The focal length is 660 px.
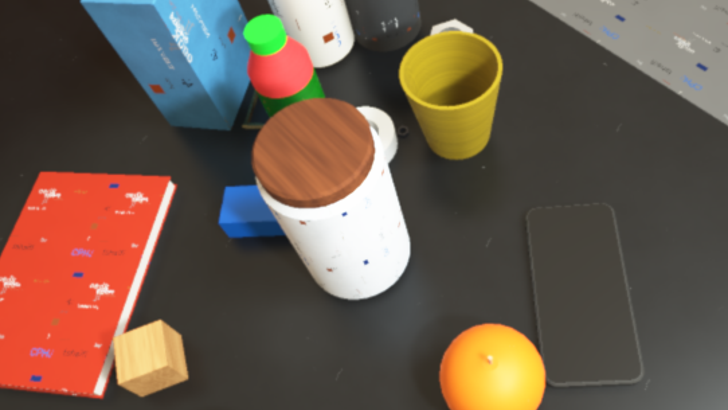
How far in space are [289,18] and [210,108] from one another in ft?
0.35

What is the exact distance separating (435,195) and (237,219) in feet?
0.54

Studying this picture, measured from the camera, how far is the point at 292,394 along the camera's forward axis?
0.49m

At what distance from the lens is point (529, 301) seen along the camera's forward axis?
491 millimetres

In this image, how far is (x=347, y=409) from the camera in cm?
47.9

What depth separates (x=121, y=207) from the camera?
1.946 feet

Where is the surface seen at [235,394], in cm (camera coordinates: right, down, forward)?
(-9.5, 14.1, 50.1)

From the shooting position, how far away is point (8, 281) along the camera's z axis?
576 millimetres

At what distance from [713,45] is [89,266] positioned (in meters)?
1.40

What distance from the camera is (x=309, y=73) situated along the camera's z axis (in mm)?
543

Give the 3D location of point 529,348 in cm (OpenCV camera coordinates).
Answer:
(10.8, 9.3, 42.2)

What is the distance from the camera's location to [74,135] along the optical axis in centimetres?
66.8

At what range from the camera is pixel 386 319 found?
50.7cm
